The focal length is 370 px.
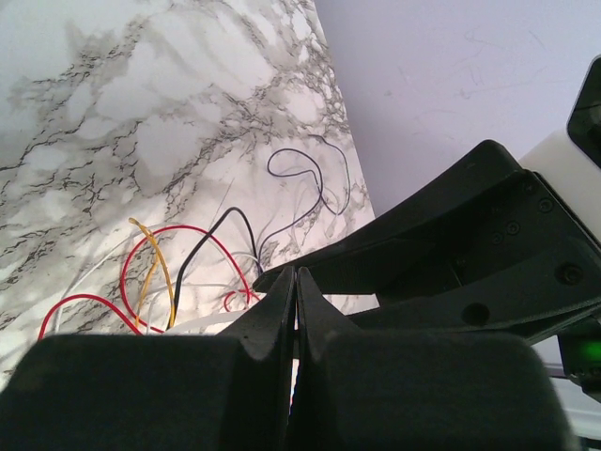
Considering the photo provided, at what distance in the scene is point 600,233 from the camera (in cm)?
13.0

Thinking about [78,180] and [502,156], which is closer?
[502,156]

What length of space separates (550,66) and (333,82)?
319 mm

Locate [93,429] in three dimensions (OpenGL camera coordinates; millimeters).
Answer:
(-16, -16, -29)

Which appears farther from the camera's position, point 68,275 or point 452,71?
point 452,71

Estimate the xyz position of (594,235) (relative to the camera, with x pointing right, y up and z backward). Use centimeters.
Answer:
(10.6, -0.3, -13.0)

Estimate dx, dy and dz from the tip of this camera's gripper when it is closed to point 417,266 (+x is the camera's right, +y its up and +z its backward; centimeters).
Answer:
(6.4, -0.2, -3.3)

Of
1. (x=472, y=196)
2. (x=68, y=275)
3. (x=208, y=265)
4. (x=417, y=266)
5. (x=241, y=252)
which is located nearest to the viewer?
(x=472, y=196)

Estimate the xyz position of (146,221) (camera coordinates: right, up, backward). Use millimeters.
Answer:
(-107, 4, -254)

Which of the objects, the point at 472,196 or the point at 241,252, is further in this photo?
the point at 241,252

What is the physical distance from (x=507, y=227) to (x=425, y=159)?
0.55 meters

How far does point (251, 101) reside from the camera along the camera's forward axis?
0.38 meters

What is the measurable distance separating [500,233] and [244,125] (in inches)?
10.83

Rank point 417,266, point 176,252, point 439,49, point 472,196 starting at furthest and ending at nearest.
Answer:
1. point 439,49
2. point 176,252
3. point 417,266
4. point 472,196

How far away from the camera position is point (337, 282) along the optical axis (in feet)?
0.59

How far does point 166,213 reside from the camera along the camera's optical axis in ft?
0.89

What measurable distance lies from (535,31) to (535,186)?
528mm

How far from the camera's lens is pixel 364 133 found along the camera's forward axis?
0.69m

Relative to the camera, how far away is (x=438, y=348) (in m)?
0.03

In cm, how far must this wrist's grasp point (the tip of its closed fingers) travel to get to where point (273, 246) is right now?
23.3

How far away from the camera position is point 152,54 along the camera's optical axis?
0.28m

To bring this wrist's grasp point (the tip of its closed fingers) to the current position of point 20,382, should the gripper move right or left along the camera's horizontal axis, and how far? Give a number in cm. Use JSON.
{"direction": "left", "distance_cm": 1.8}

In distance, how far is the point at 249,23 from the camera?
39.7 cm

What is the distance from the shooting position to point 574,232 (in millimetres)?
131

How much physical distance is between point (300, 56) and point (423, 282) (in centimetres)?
41.1

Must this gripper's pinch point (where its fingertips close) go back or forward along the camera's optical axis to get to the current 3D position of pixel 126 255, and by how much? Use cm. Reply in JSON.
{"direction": "forward", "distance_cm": 8.8}

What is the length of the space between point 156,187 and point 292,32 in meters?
0.33
